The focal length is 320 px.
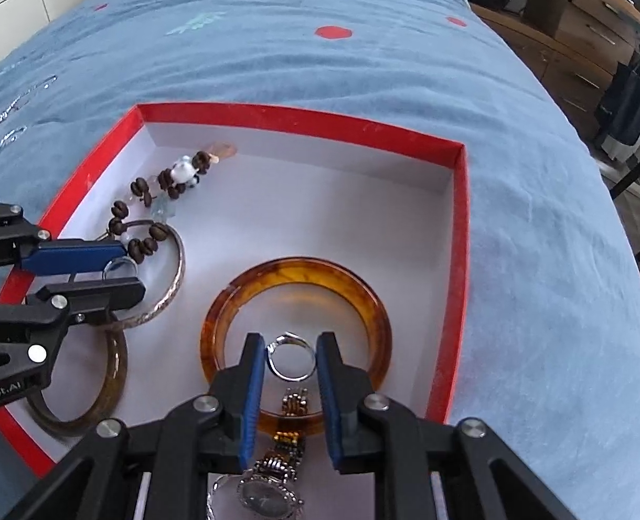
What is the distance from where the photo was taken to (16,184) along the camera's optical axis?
169 mm

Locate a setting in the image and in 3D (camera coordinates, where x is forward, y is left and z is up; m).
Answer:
(291, 362), at (0.129, 0.011, -0.043)

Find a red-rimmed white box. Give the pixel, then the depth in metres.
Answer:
(457,240), 0.127 metres

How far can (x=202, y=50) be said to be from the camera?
278 mm

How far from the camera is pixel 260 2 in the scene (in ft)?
1.272

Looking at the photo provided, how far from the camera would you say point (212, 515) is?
0.309ft

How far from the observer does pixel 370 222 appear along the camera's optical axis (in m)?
0.163

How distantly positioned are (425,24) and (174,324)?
515 mm

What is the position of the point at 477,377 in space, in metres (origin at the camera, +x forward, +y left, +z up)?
(0.122, -0.069, -0.050)

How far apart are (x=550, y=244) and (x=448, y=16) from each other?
0.550 metres

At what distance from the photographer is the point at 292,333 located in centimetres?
13.5

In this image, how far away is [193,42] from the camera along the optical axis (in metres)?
0.294

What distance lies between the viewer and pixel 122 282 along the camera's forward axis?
0.128m

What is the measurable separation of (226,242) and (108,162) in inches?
3.87

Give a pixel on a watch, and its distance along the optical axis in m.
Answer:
[265, 495], 0.092 m

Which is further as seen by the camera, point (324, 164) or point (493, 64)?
point (493, 64)

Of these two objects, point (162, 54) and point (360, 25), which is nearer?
point (162, 54)

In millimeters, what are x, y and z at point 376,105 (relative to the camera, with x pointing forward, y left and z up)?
(219, -45, 115)

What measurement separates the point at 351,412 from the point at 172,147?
19.7cm

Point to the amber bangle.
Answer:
(294, 272)

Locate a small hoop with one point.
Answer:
(9,133)

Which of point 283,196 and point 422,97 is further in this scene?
point 422,97
